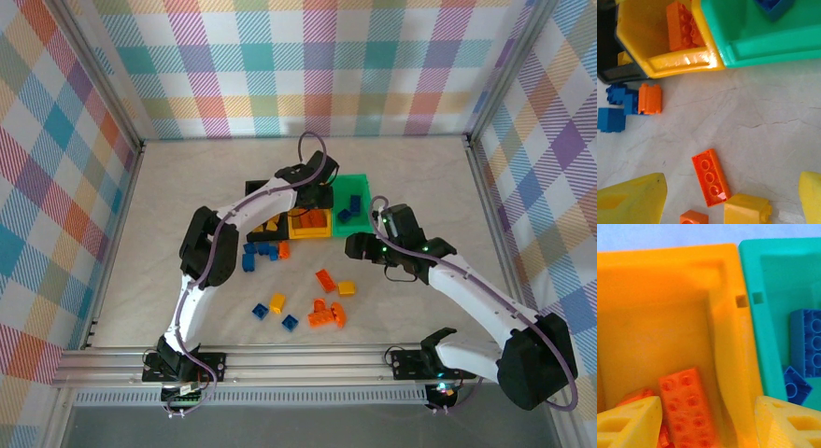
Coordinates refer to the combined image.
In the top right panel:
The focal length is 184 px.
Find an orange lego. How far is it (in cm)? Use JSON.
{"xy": [711, 177], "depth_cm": 22.5}
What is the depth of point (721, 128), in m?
0.23
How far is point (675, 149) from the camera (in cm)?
26.8
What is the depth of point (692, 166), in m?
0.25
